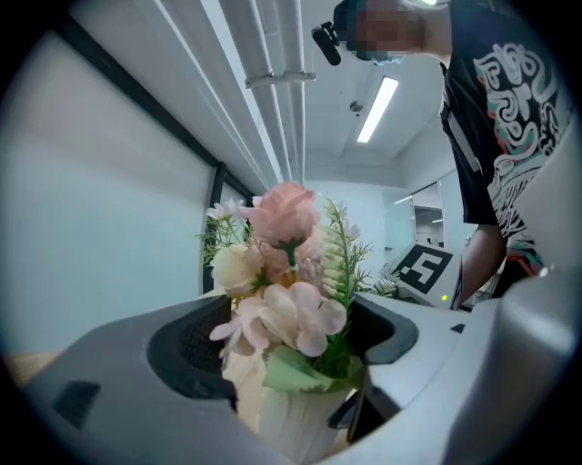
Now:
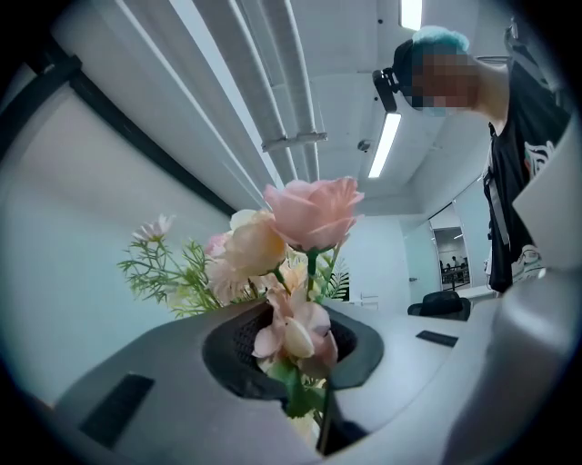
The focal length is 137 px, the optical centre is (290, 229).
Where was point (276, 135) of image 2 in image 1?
[262, 72]
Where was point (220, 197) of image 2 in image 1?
[196, 139]
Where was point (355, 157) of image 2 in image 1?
[346, 117]
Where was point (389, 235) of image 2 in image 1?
[371, 203]
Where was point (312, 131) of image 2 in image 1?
[300, 70]
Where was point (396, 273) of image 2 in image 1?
[374, 242]
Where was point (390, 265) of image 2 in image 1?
[368, 232]
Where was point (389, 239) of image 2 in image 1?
[370, 207]
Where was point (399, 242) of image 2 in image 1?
[380, 211]
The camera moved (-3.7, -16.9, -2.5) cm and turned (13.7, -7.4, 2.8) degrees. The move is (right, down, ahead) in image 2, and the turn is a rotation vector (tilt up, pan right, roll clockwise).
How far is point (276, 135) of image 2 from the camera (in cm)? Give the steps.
In image 1: (262, 72)
Lens distortion: too large to triangulate
Depth ≈ 77.0 cm
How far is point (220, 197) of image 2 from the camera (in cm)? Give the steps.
In image 1: (196, 139)
Lens distortion: too large to triangulate
Depth ≈ 108.1 cm
